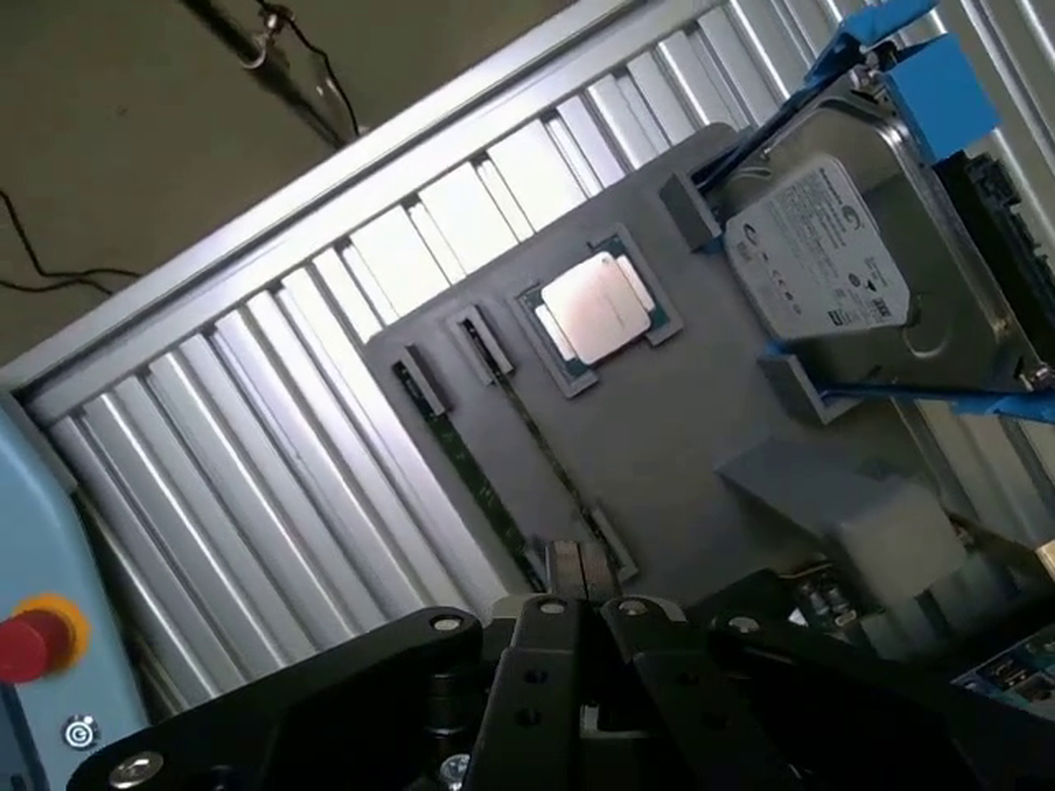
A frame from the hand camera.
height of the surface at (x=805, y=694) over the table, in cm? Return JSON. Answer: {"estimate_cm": 22.4}
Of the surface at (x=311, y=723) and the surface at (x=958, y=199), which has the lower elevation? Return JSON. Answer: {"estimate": "surface at (x=958, y=199)"}
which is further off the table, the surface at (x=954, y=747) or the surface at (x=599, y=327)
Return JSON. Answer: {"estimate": "surface at (x=954, y=747)"}
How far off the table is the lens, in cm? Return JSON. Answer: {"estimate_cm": 31.9}
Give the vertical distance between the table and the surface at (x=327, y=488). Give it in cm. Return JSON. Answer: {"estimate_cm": 0.0}
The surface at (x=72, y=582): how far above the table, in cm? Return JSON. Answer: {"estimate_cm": 3.8}
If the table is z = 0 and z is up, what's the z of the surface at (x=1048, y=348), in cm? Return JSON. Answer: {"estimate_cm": 14.9}
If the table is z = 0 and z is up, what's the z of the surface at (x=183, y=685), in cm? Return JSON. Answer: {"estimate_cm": 0.0}
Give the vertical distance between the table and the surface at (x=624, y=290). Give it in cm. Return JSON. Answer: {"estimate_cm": 1.7}
